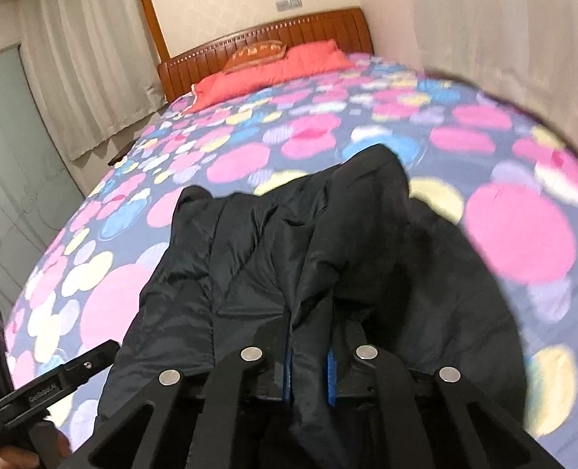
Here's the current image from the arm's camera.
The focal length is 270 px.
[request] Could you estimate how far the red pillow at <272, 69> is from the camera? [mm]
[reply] About 1178 mm.
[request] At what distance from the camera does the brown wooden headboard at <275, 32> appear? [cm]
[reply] About 135.5 cm.
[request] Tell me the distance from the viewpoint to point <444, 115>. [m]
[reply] About 0.488 m.
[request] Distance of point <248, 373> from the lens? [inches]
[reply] About 2.7 in.
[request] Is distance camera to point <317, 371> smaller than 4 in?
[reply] Yes.
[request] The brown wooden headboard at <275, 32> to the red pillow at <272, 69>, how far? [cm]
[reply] About 48.0 cm.
